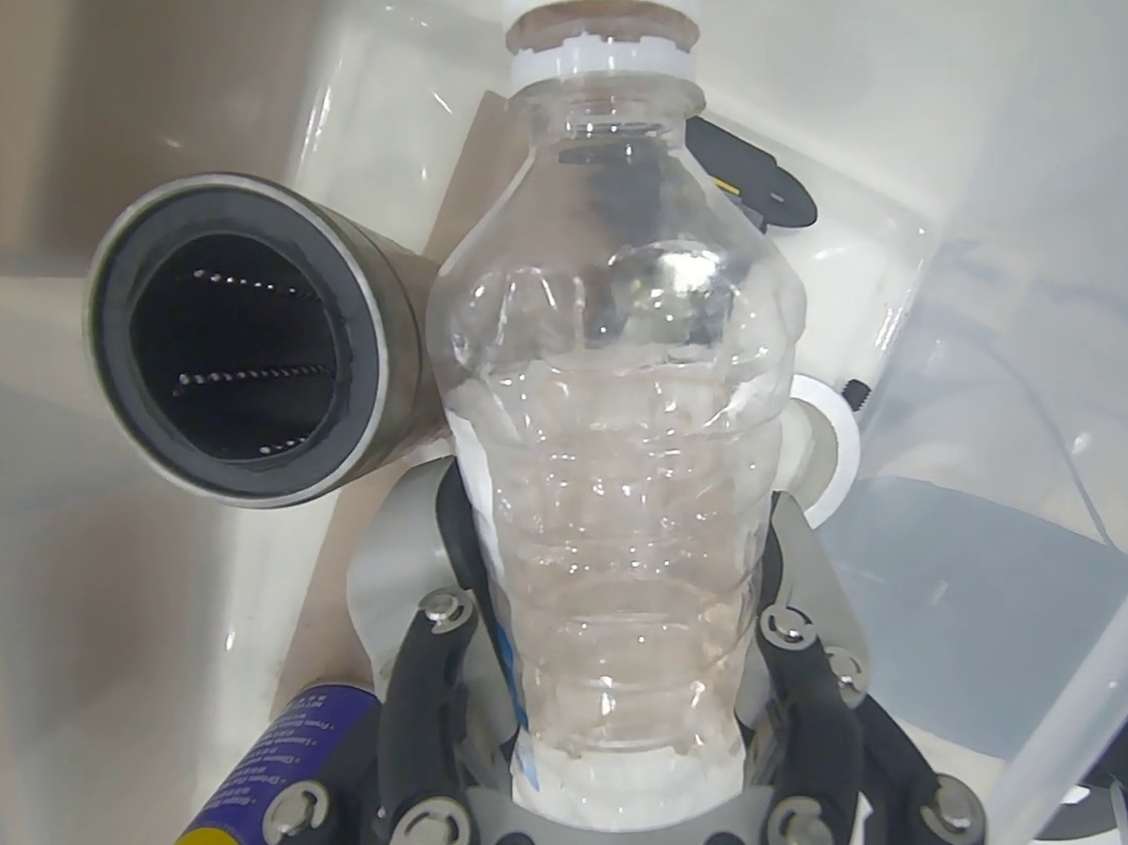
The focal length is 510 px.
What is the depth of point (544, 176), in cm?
8.1
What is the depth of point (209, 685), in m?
0.156
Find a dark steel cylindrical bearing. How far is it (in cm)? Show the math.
Location: (254, 333)
Edges: (90, 349), (422, 329)
Size in pixels = √((422 − 90)² + (349 − 329)²) = 333 px
Actual size ≈ 5.3 cm
Distance = focal length × actual size ÷ size in pixels = 510 × 5.3 ÷ 333 = 8.1 cm
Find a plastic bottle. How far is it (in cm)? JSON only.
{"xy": [613, 329], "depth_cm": 7.5}
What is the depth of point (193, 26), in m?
0.088
